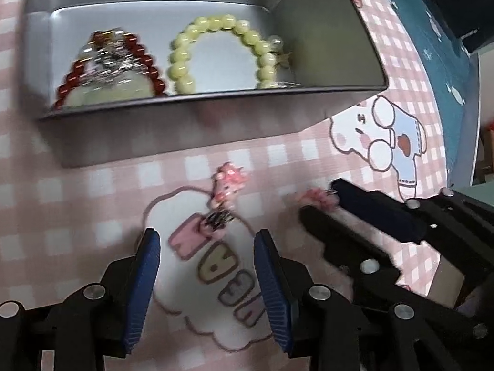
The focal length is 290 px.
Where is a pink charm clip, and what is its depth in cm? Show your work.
Position in the image: (231, 180)
Edge pixels: (208, 236), (234, 166)
Apparent span = sqrt((234 - 208)**2 + (236 - 166)**2) = 75 px
Actual span ~ 3.8 cm
Distance from the camera = focal length * actual span / apparent span = 290 * 3.8 / 75 = 14.7 cm
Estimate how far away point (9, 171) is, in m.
0.115
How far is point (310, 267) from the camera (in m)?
0.156
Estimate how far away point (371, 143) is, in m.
0.193
